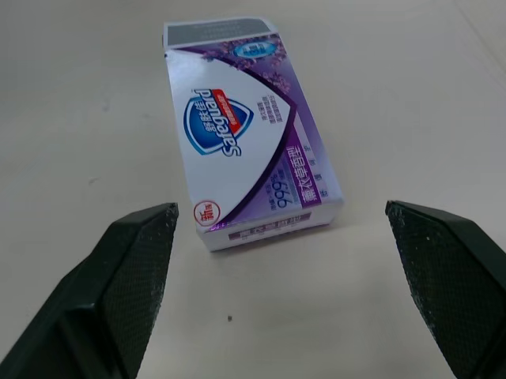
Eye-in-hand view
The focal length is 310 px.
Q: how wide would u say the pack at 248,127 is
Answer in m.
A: roughly 0.059 m
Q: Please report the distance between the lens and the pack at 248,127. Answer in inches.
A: roughly 5.3 in
